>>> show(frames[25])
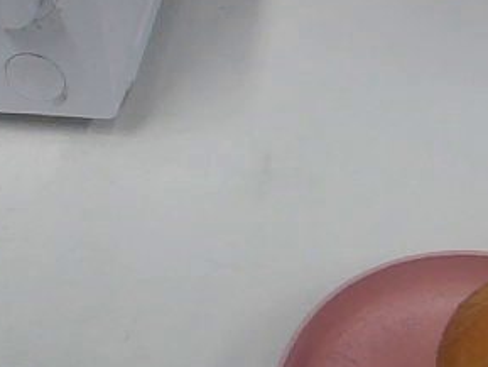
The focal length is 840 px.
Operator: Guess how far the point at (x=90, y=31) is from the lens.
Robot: Around 0.49 m.
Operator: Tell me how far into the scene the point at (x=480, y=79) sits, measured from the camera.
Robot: Around 0.58 m.
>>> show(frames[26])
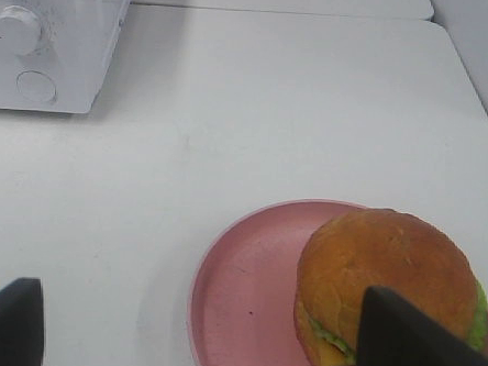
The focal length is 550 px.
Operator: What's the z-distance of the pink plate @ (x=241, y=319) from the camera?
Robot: Around 0.39 m.
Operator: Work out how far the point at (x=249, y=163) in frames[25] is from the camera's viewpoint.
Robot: Around 0.53 m.
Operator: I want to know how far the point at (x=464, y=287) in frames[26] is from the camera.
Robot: Around 0.32 m.
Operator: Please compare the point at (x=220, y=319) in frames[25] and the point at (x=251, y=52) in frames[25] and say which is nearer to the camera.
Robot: The point at (x=220, y=319) in frames[25].
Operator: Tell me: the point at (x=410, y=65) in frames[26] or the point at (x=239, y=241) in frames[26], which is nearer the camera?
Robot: The point at (x=239, y=241) in frames[26].
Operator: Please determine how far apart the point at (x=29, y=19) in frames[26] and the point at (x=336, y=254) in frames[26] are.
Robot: Around 0.30 m.
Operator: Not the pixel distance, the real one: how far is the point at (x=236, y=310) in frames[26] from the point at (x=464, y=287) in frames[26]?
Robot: Around 0.15 m.
